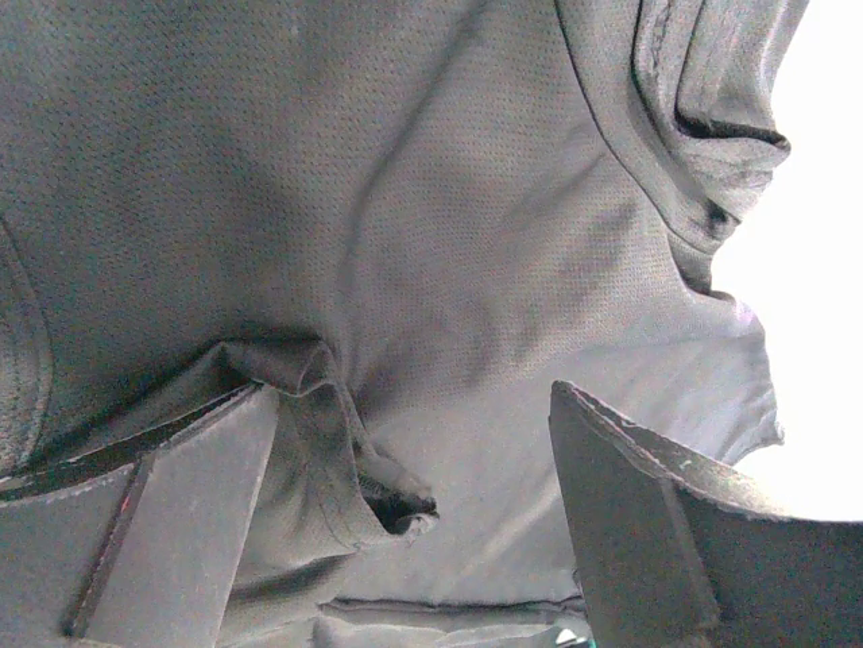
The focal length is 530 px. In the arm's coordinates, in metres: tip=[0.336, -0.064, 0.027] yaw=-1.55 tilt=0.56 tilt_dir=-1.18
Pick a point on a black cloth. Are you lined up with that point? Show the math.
Black cloth: pixel (337, 432)
Spot straight below the gripper: (377, 348)
Offset right in the image ≈ -0.018 m
Offset up in the image ≈ -0.022 m
Image right, in the arm's axes = (cos(yaw), sin(yaw)) = (cos(-1.55), sin(-1.55)) = (0.021, -1.000)
Image up, in the arm's axes = (-sin(yaw), cos(yaw)) = (1.000, 0.021)
Move = offset right · image right + offset up · image up = -0.018 · (0.021, -1.000) + (-0.022) · (1.000, 0.021) = (-0.022, 0.018) m
Goal = tip + move = (0.336, -0.064) + (-0.022, 0.018) = (0.314, -0.046) m
Distance to move = √((-0.022)² + 0.018²) = 0.028 m
Lined up (within 0.02 m)? 0.028 ≥ 0.02, so no
